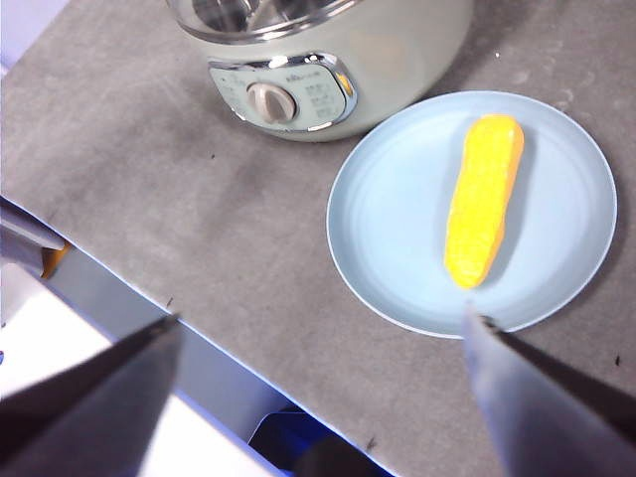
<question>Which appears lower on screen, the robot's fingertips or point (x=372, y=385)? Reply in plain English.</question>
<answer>Point (x=372, y=385) is lower in the photo.</answer>
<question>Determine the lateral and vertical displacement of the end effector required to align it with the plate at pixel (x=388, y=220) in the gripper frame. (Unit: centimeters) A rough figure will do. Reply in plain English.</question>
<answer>Move 5cm to the right and 5cm down.</answer>
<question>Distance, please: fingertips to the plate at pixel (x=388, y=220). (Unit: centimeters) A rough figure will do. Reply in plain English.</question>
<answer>Looks like 24cm.</answer>
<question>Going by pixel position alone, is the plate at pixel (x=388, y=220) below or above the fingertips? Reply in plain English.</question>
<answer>The plate at pixel (x=388, y=220) appears above the fingertips in the picture.</answer>
